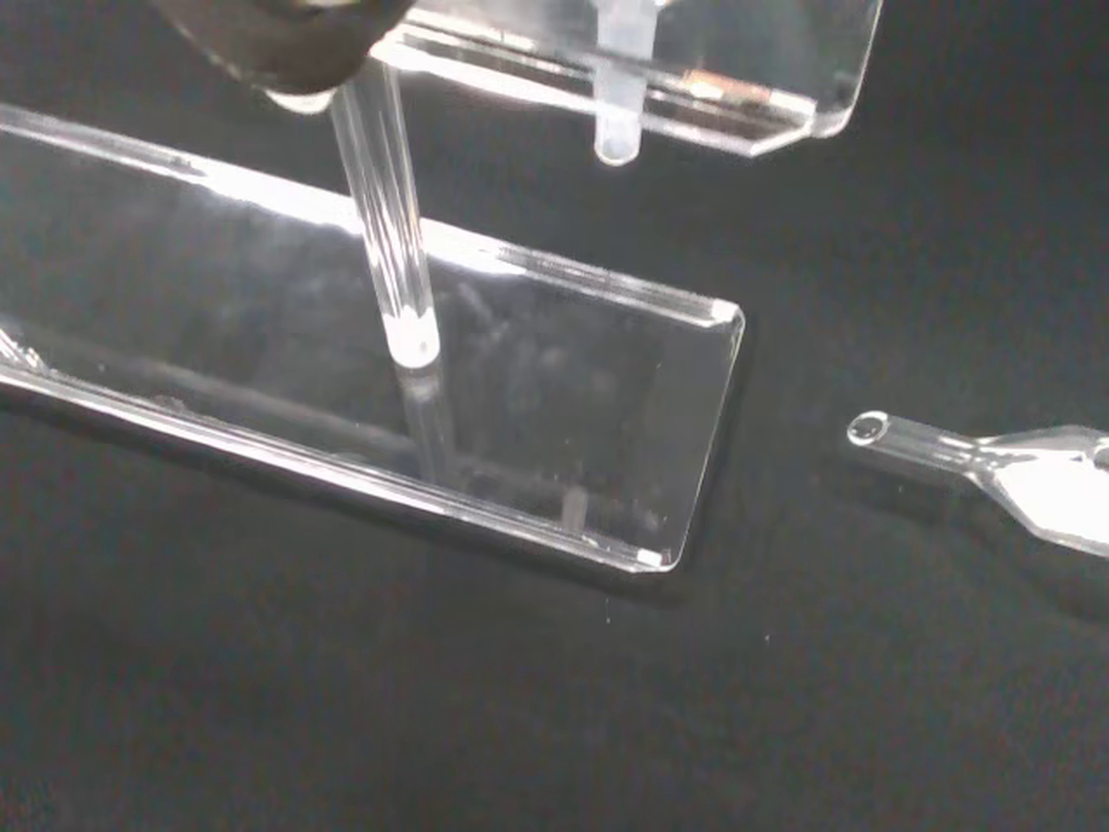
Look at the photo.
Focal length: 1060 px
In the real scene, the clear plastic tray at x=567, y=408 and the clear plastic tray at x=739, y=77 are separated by 18.4 centimeters, point to point.
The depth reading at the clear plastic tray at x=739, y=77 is 15.7 centimeters.
